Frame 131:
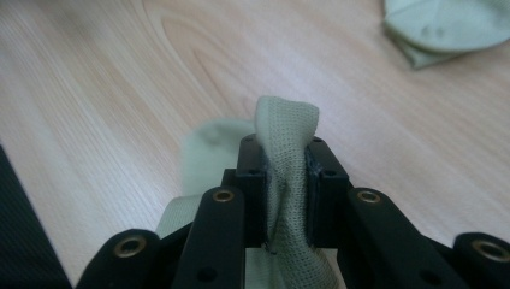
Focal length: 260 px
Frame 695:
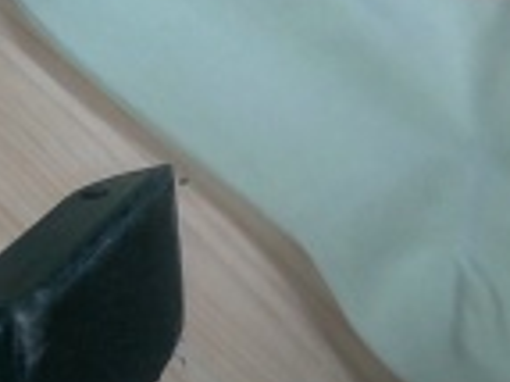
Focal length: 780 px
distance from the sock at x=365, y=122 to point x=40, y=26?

3.3 inches

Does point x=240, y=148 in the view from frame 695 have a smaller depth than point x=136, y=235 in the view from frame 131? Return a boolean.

false

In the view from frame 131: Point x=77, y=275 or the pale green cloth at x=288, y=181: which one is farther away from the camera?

point x=77, y=275

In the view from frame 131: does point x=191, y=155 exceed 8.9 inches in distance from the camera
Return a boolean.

false

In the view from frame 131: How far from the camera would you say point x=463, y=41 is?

5.9 inches

